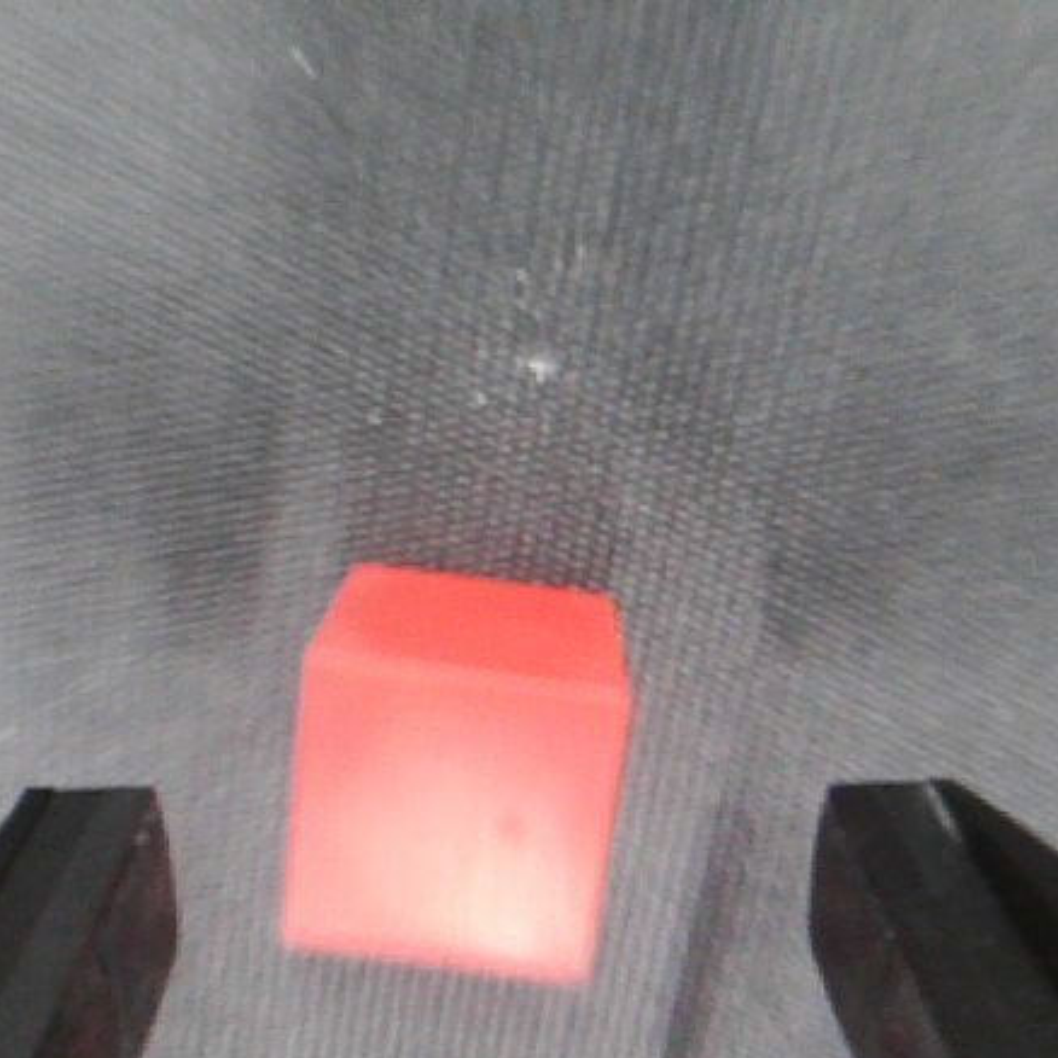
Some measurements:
How long would the magnetic block seen at column 464, row 711 be if I held it up to a ruler in metres?
Answer: 0.05
With the gripper opened to 0.01 metres, will the magnetic block seen at column 464, row 711 fit between the fingers?
Answer: No.
How far from the camera would you say the magnetic block seen at column 464, row 711 is in metres?
Answer: 0.12
